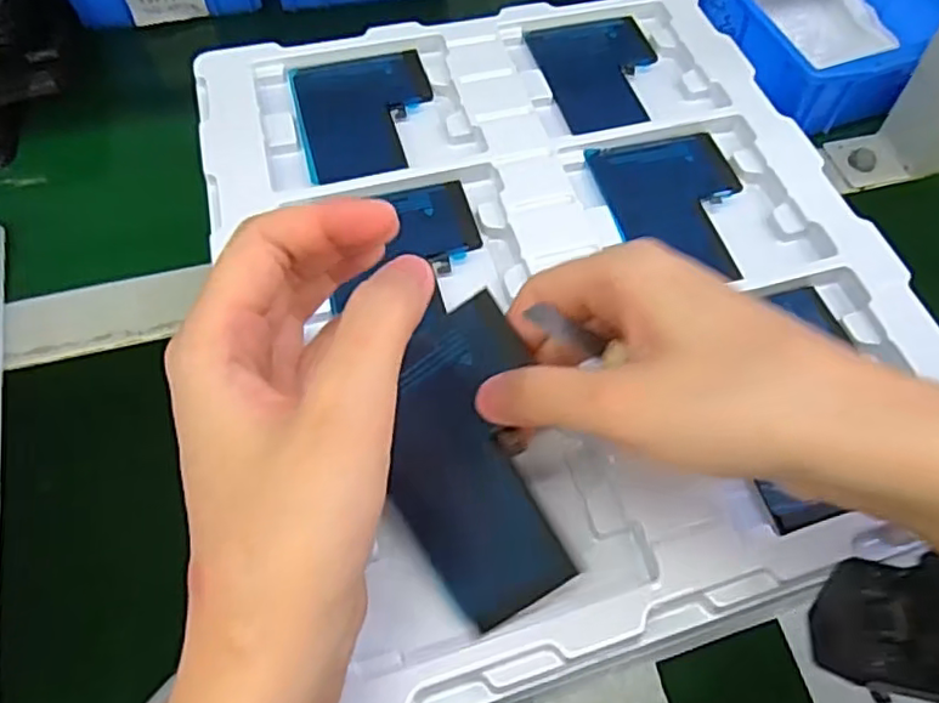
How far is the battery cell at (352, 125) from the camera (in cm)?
36.8
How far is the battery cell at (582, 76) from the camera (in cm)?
39.5
